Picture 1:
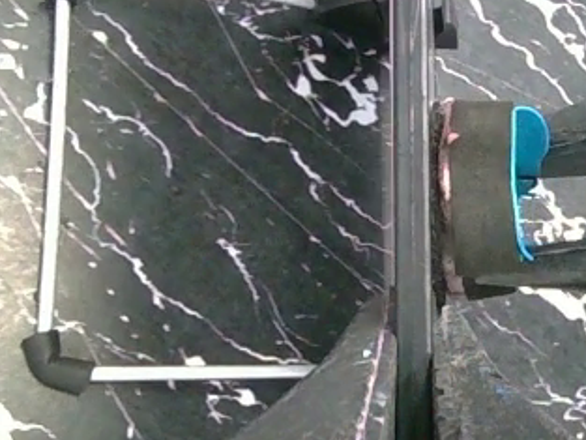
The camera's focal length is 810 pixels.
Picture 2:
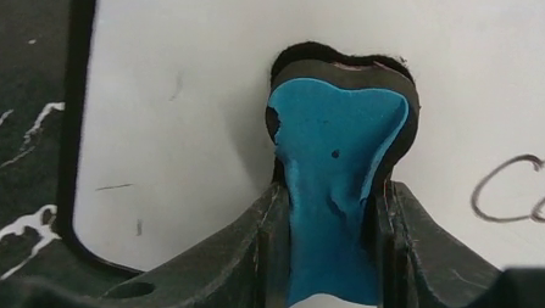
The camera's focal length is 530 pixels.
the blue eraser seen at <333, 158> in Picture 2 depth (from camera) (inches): 5.1
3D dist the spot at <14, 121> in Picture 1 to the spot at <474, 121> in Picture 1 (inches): 7.5
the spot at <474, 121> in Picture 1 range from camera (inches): 6.4
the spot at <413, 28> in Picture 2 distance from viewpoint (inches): 4.8
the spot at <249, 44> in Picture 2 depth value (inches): 5.5
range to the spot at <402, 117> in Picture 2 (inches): 4.7
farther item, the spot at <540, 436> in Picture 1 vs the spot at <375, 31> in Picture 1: spot at <375, 31> in Picture 1
